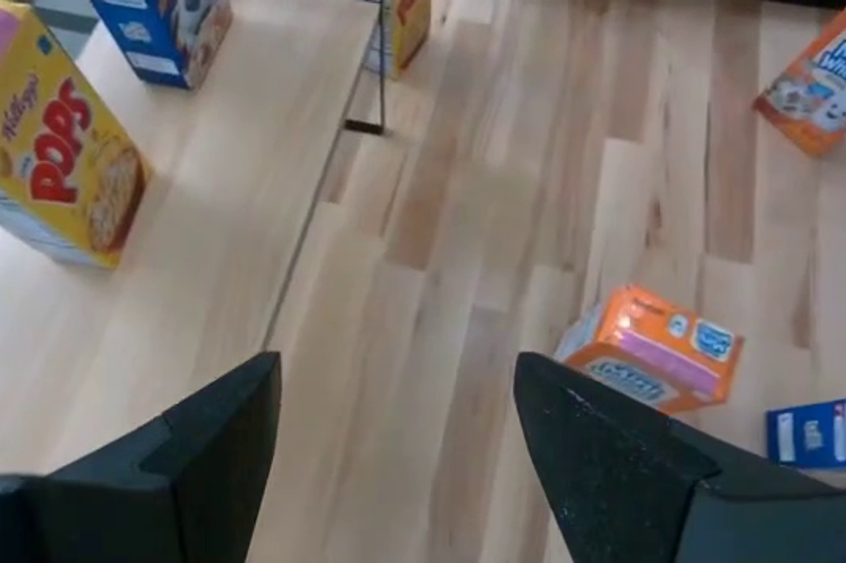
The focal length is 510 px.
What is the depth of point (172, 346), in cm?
28.1
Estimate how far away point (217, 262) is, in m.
0.297
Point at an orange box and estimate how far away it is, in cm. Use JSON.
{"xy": [641, 344], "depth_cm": 29.0}
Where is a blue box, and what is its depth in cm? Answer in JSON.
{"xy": [813, 432], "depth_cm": 33.5}
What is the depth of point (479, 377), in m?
0.412
